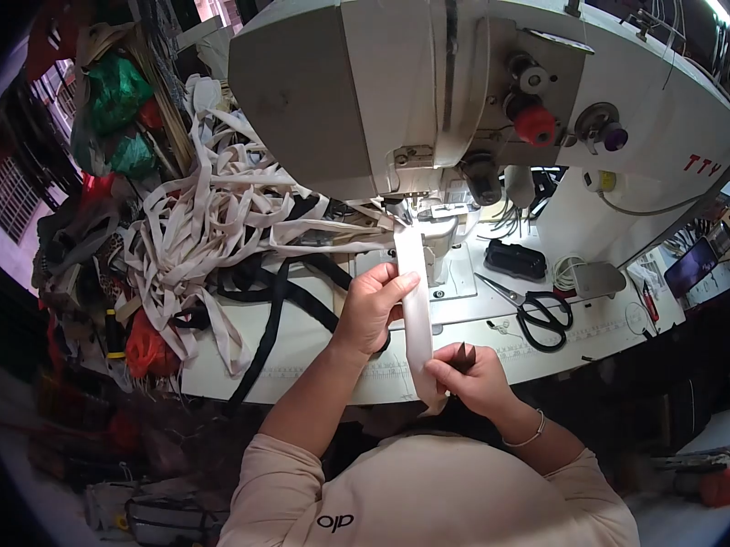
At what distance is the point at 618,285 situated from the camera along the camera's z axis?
0.31 meters

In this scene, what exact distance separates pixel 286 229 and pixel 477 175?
1.365ft

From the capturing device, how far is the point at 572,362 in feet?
1.18

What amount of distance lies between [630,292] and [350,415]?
640 mm

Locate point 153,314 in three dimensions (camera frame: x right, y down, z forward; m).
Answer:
(-0.457, 0.091, 0.474)

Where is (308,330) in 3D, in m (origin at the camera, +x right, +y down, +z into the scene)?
(-0.097, 0.098, 0.469)

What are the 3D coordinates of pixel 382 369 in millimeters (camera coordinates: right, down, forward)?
(25, 148, 415)

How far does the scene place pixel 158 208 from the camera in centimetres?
55.1

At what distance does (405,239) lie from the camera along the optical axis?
0.30 metres

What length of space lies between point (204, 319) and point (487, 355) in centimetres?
50.7

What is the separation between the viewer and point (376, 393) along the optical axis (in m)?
0.40

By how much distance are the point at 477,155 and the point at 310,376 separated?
276 millimetres

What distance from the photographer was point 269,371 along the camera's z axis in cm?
44.2

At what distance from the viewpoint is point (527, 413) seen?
25.8cm

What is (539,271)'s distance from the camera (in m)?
0.42

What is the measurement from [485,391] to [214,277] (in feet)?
1.76

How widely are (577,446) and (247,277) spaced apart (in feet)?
2.11

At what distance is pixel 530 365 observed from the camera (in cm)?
37.4
